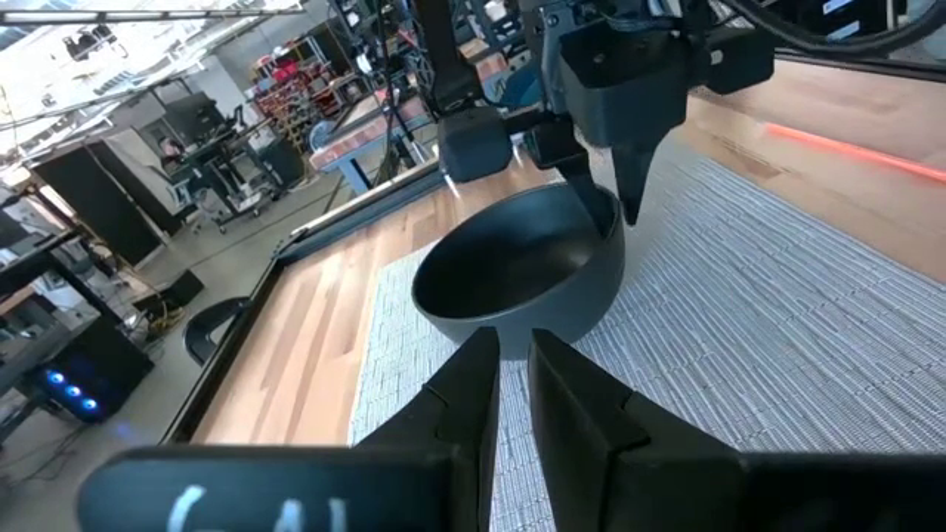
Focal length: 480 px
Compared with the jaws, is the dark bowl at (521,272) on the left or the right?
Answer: right
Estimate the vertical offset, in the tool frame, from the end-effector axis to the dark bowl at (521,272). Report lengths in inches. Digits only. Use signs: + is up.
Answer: -3.1
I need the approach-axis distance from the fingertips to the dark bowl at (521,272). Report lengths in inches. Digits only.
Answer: 10.5
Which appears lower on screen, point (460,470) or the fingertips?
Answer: point (460,470)
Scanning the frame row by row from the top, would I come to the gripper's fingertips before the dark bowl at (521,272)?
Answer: no
